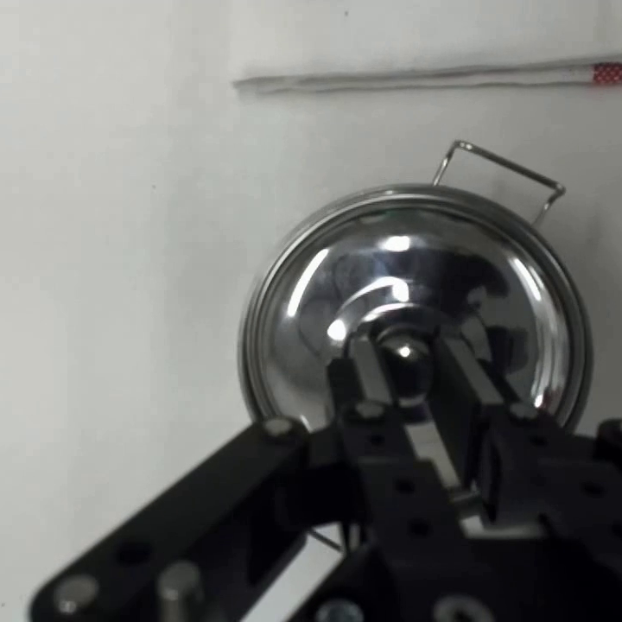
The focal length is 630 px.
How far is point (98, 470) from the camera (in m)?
0.253
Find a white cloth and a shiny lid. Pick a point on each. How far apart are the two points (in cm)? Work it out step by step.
White cloth: pixel (440, 41), depth: about 20.2 cm
Shiny lid: pixel (413, 256), depth: about 18.1 cm
Offset in the image plane: about 7.1 cm
Depth offset = 20.2 - 18.1 = 2.1 cm
Straight-line distance = sqrt(offset in the image plane^2 + depth offset^2) = sqrt(7.1^2 + 2.1^2) = 7.4 cm
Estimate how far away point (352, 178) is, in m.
0.222
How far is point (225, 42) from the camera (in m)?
0.223
